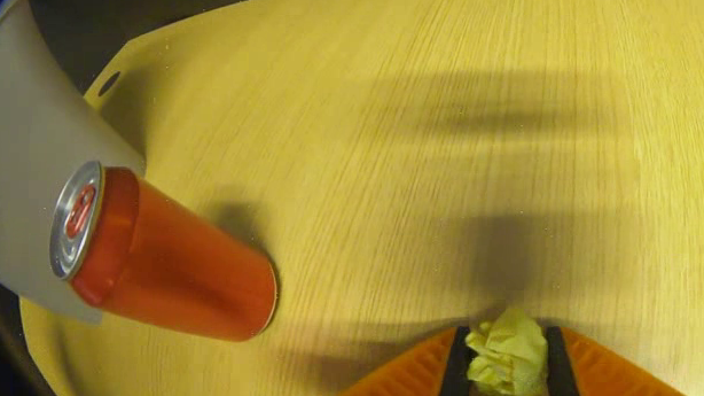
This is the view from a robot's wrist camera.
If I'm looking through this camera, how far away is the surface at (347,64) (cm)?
The z-distance from the camera to the surface at (347,64) is 27.7 cm.

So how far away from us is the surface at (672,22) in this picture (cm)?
In camera coordinates, the surface at (672,22) has a depth of 18.4 cm.

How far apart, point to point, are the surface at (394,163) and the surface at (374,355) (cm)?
A string stretched from the surface at (394,163) to the surface at (374,355) would measure 11.9 cm.

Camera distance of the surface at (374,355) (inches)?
The camera sees the surface at (374,355) at a depth of 6.2 in.

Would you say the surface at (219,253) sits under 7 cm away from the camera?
no

